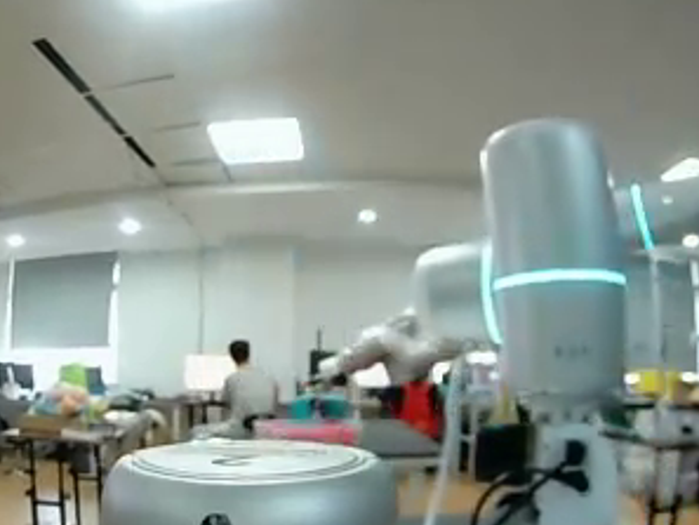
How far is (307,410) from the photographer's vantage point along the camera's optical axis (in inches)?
74.32

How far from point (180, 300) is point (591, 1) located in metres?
4.565

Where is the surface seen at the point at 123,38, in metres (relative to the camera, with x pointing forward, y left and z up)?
(2.145, 1.048, 1.177)

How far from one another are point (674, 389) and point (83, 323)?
19.719ft

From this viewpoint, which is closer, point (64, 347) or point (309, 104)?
point (309, 104)

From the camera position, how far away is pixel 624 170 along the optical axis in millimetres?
3821

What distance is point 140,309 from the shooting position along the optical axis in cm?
490.6

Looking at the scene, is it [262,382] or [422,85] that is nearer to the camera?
[422,85]

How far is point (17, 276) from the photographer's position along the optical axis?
15.511 ft

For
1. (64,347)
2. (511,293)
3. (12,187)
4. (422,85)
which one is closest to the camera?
(511,293)

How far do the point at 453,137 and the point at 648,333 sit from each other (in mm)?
2859

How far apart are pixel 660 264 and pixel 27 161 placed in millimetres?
5763

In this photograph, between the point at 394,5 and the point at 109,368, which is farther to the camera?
the point at 109,368

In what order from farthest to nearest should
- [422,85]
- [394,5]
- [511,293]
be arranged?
[422,85]
[394,5]
[511,293]

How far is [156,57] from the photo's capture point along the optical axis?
7.736 feet

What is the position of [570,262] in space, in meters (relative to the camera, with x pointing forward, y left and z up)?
(0.300, -0.142, 0.005)

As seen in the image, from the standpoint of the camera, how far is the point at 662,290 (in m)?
4.373

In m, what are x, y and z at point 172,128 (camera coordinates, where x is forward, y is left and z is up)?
(3.145, 1.140, 0.944)

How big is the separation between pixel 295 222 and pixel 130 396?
2420 millimetres

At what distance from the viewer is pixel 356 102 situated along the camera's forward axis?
10.023 ft

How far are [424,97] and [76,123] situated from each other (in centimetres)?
221.2

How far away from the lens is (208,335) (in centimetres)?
496.4

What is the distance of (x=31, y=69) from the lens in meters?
2.172
